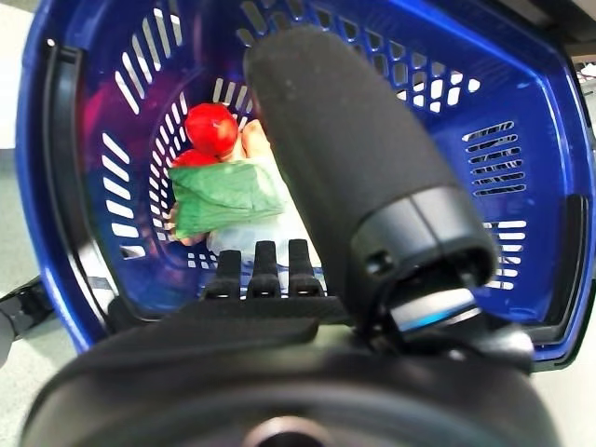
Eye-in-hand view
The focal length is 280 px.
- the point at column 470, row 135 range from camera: 361 mm
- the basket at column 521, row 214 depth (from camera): 308 mm
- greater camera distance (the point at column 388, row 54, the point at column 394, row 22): The point at column 388, row 54
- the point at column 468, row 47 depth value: 274 mm
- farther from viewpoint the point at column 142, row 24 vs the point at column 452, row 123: The point at column 452, row 123
